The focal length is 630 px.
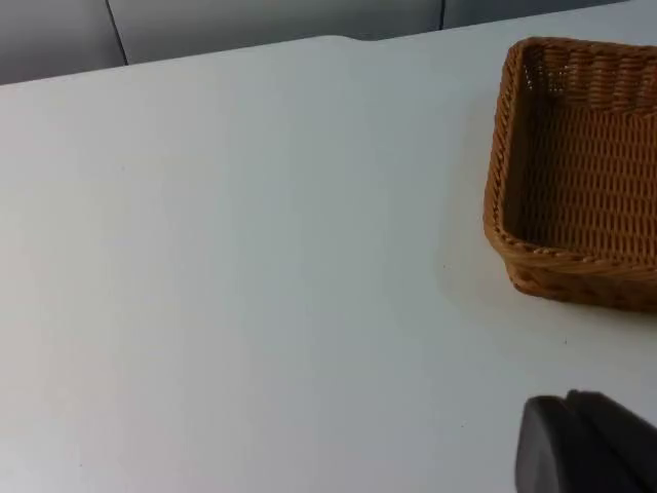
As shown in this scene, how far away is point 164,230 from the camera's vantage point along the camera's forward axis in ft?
1.824

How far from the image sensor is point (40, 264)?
1.765 ft

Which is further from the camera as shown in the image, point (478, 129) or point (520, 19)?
point (520, 19)

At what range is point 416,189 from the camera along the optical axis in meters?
0.574

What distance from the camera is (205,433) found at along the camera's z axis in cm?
43.2

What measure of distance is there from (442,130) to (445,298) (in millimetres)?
204

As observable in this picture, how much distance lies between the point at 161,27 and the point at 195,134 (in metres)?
0.190

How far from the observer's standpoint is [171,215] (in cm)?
56.8

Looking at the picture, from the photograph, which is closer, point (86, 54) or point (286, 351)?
point (286, 351)

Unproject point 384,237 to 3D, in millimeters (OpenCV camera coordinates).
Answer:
(44, -17, 537)

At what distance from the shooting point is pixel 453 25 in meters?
0.808

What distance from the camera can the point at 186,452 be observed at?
1.392ft

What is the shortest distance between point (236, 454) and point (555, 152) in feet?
1.301

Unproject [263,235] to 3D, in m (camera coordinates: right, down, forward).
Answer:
(-0.060, -0.019, 0.545)

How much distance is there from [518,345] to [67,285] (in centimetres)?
36.2

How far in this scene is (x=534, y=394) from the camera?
43.7 cm

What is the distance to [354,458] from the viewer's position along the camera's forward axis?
1.359 ft

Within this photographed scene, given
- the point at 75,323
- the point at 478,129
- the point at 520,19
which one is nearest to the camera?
the point at 75,323

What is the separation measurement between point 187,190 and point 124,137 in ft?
0.366

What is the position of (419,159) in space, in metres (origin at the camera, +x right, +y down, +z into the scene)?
(0.083, -0.093, 0.599)

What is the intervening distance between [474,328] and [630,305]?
117 millimetres

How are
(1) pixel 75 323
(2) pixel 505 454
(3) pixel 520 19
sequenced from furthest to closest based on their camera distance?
(3) pixel 520 19
(1) pixel 75 323
(2) pixel 505 454
